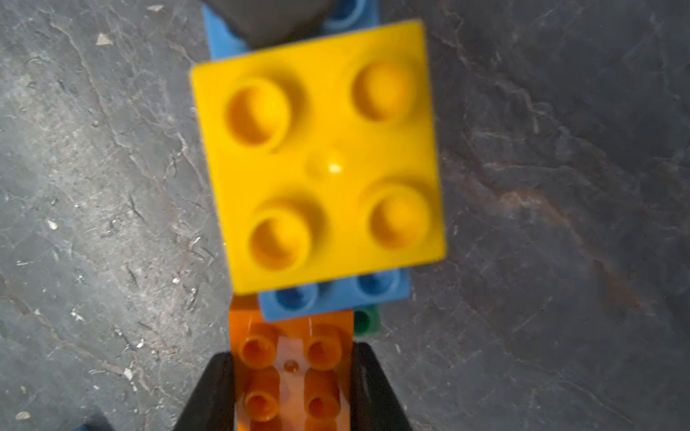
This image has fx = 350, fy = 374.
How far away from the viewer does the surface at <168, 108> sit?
5.1 inches
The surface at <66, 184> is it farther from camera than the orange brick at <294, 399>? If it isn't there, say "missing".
yes
